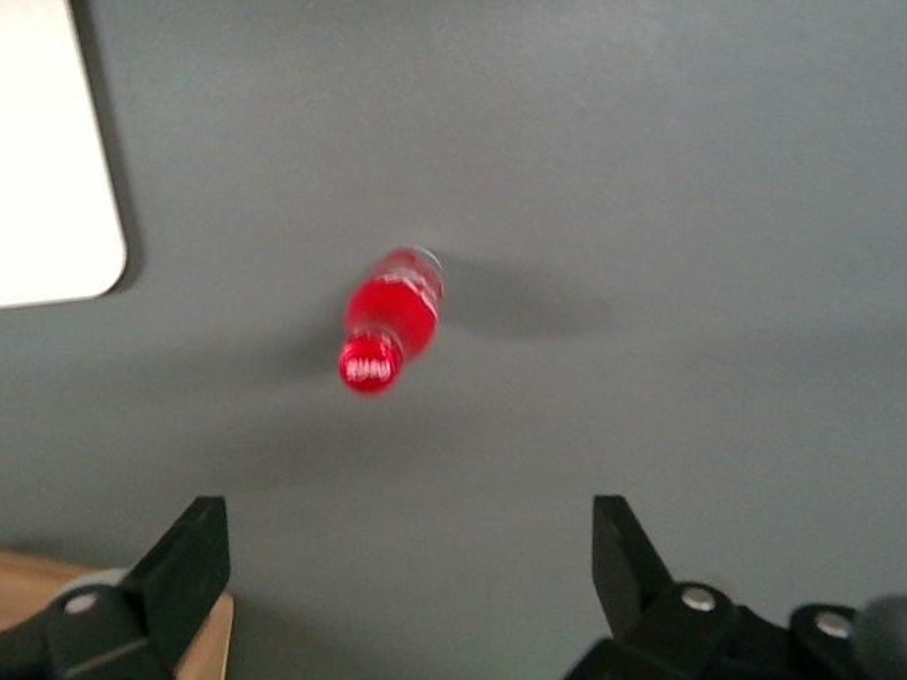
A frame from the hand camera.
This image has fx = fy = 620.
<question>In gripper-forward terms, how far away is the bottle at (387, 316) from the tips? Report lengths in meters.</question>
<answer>0.151</answer>
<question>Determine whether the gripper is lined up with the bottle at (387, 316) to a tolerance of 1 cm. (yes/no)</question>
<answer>no</answer>
